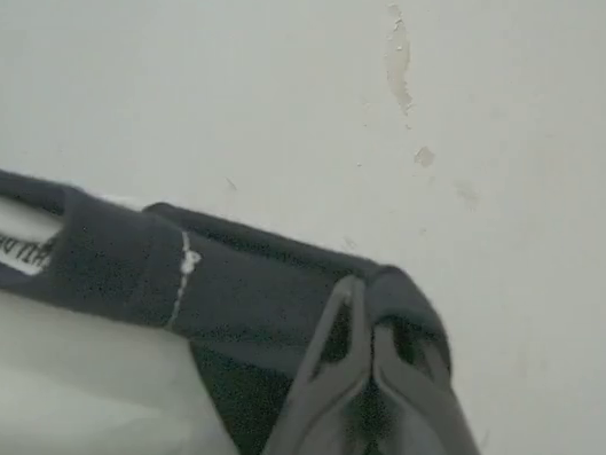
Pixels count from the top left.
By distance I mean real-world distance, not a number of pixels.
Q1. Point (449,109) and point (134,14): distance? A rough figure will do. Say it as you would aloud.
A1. Three hundred forty-three millimetres

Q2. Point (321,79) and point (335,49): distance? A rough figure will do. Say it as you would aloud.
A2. Thirty-one millimetres

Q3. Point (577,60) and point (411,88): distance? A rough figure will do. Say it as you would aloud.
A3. One hundred forty-three millimetres

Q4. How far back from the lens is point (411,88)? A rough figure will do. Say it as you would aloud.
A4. Four hundred ninety-seven millimetres

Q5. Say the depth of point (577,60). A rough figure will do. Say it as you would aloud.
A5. Four hundred forty-six millimetres

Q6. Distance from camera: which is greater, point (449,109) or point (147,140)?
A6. Point (147,140)

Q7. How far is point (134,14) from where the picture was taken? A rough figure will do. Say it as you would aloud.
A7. Six hundred three millimetres

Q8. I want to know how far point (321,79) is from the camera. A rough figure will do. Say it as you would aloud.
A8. Five hundred twenty-nine millimetres

